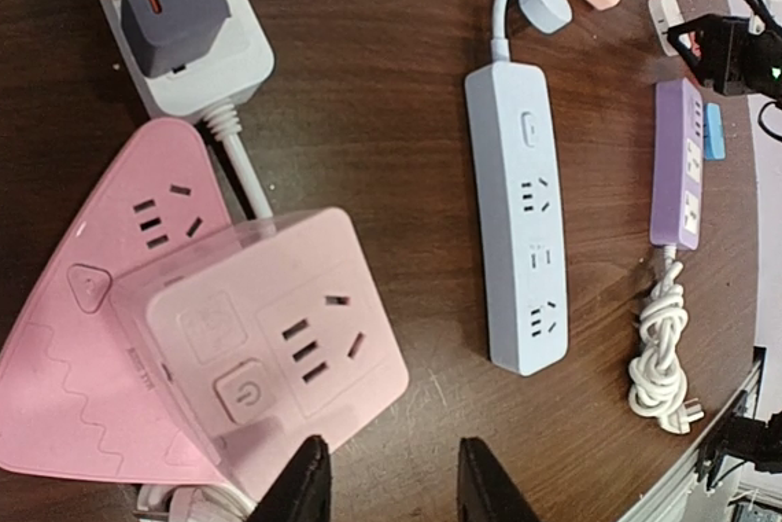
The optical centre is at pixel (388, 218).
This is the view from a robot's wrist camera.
Operator: Give the pink triangular strip's coordinates in the camera frame, in inches, with axes x right, y down, z forward.
Robot: (-3.9, 1.6, 4.7)
Operator: camera frame (x right, y down, z forward): where is the grey charger relative to the fingertip point, in inches?
Robot: (-2.5, -4.5, 0.9)
